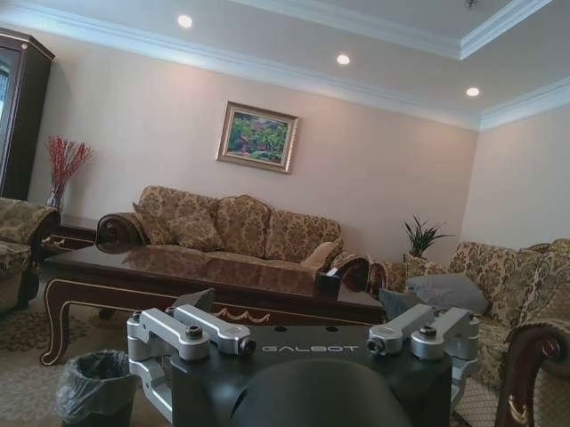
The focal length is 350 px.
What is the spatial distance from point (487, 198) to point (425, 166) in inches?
29.48

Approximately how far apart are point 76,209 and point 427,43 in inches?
146.11

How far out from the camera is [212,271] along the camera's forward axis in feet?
6.465

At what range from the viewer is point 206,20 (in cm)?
317.3

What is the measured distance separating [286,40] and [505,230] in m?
2.861

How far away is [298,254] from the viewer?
3.502 metres

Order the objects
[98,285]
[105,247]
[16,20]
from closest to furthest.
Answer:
[98,285] → [105,247] → [16,20]

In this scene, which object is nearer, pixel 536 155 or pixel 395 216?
pixel 536 155

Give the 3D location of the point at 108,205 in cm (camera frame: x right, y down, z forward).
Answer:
(-179.3, -11.0, 362.3)

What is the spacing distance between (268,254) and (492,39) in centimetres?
260.9

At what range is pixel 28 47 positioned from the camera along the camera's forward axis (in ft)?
10.183

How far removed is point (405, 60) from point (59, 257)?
3.203m

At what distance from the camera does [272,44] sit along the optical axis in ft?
11.146

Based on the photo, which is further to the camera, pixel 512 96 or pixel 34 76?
pixel 512 96

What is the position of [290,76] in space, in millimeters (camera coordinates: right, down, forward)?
(114, -1541, 3840)

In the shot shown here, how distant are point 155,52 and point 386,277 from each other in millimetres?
3207

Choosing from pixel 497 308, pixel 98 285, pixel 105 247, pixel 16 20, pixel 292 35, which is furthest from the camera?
pixel 16 20

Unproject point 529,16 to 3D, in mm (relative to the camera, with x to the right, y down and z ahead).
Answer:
(1690, -1354, 2352)

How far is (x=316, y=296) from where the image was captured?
1800mm

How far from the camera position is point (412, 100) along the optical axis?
402.6cm

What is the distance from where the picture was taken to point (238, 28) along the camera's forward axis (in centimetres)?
320.0

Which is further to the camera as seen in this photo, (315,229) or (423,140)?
(423,140)

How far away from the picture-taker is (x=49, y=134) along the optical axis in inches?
138.75
